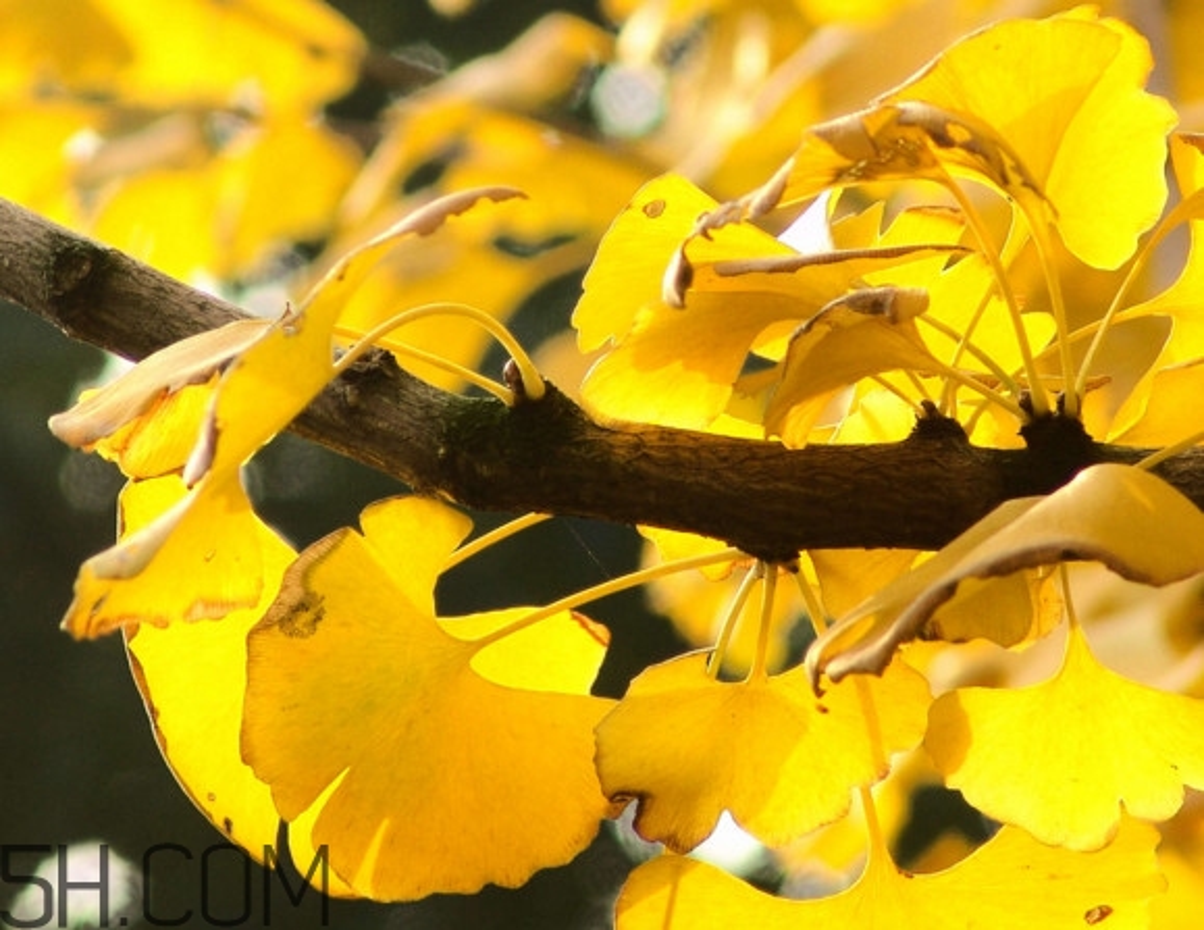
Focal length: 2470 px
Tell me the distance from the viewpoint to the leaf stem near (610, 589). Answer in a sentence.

The leaf stem near (610, 589) is at a depth of 343 millimetres.

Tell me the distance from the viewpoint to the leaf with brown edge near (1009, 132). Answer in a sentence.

The leaf with brown edge near (1009, 132) is at a depth of 317 millimetres.

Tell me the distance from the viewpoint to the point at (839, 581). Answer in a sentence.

The point at (839, 581) is at a depth of 346 millimetres.

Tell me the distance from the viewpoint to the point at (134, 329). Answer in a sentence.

The point at (134, 329) is at a depth of 344 millimetres.

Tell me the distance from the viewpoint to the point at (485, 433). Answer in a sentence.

The point at (485, 433) is at a depth of 331 millimetres.

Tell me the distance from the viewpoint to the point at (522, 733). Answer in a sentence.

The point at (522, 733) is at a depth of 336 millimetres.

